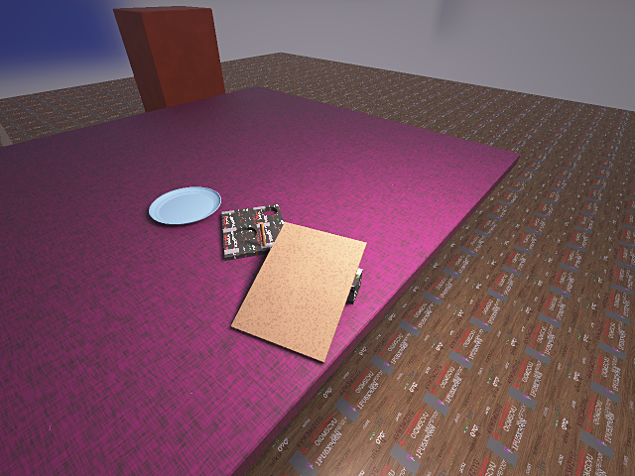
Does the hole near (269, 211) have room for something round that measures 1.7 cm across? Yes.
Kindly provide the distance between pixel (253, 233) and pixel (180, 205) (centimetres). 17.9 cm.
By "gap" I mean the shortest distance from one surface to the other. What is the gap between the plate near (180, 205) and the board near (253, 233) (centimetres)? 1.1 cm.
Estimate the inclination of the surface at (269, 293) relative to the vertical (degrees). 70°.
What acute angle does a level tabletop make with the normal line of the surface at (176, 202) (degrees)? 89°.
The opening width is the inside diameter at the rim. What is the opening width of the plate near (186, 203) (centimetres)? 12.8 cm.
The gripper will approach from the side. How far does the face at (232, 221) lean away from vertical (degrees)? 90°.
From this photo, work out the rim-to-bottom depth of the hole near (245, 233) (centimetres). 0.7 cm.
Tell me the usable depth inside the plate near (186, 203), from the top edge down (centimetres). 0.8 cm.
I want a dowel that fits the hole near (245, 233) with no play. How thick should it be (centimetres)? 3.9 cm.
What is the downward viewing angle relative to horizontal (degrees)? 39°.
